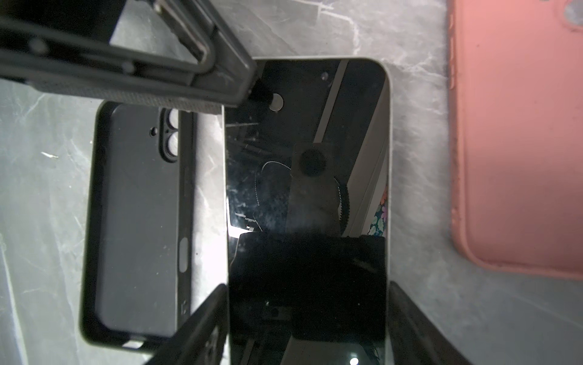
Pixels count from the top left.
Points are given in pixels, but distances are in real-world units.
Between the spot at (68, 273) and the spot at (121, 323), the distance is 0.056m.
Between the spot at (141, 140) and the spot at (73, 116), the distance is 0.072m.
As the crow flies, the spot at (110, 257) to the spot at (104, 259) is 0.005m.
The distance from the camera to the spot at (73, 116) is 0.158m.
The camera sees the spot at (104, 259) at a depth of 0.140m.
